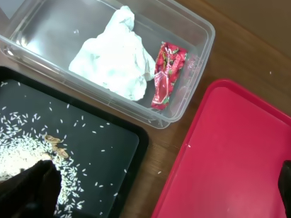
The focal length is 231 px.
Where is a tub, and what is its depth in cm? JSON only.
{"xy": [204, 30], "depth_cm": 39.4}
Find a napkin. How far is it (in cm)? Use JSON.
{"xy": [112, 59], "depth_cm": 39.4}
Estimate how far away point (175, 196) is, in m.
0.414
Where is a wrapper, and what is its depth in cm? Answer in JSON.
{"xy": [168, 73], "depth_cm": 44.6}
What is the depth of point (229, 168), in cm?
45.8
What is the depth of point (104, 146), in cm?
39.5
